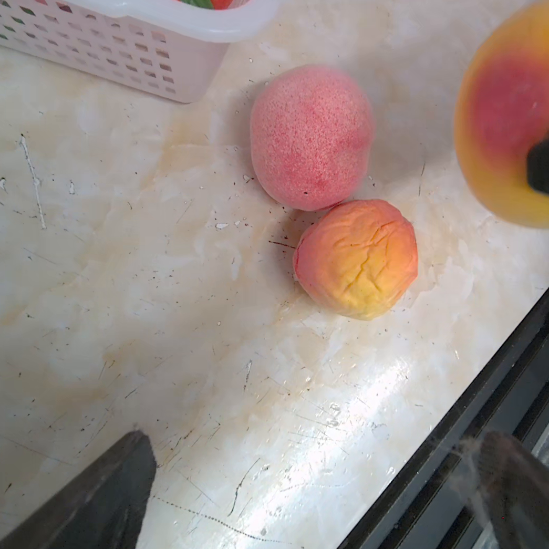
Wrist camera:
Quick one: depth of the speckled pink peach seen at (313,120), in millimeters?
approx. 190 millimeters
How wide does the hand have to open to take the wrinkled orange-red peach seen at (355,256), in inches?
approx. 2.7 inches
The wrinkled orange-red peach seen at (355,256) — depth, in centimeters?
approx. 19.2 centimeters
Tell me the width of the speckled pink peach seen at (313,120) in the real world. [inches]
approx. 2.8 inches
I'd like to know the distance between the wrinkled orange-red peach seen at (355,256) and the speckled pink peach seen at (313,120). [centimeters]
approx. 7.2 centimeters
